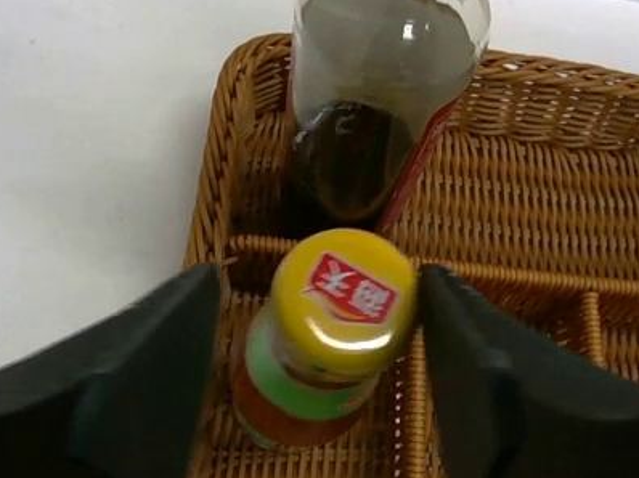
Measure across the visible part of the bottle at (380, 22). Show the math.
Actual size ≈ 6.2 cm
Edge pixels: (297, 9), (486, 39)
Size in pixels = √((486 - 297)² + (39 - 9)²) = 191 px
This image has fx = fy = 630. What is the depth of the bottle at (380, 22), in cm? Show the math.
Depth = focal length × actual size / size in pixels = 630 × 6.2 / 191 = 20.5 cm
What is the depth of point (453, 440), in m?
0.113
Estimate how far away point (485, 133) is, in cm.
38.2
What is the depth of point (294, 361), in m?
0.148
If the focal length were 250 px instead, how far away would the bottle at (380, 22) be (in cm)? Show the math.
Depth = focal length × actual size / size in pixels = 250 × 6.2 / 191 = 8.1 cm
